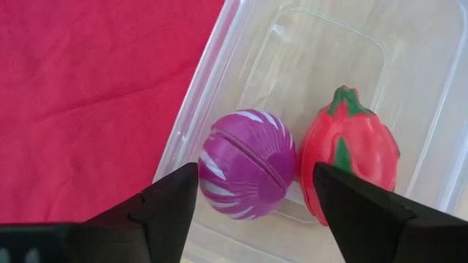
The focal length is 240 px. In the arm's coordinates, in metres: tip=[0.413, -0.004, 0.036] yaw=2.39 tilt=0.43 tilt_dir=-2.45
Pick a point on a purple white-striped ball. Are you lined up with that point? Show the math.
Purple white-striped ball: pixel (248, 164)
Spot straight below the gripper: (257, 174)
Error right in the picture ≈ -0.006 m
Error up in the picture ≈ 0.004 m
Picture right, in the arm's axes = (cos(yaw), sin(yaw)) = (cos(2.39), sin(2.39)) = (-0.731, 0.683)
Picture up, in the arm's axes = (-sin(yaw), cos(yaw)) = (-0.683, -0.731)
Move = error right * picture right + error up * picture up = -0.006 * (-0.731, 0.683) + 0.004 * (-0.683, -0.731) = (0.002, -0.007) m
Target = tip + move = (0.413, -0.004) + (0.002, -0.007) = (0.415, -0.011) m
Distance to move = sqrt(0.002^2 + (-0.007)^2) = 0.007 m
Lined up (within 0.02 m)? 0.007 < 0.02, so yes
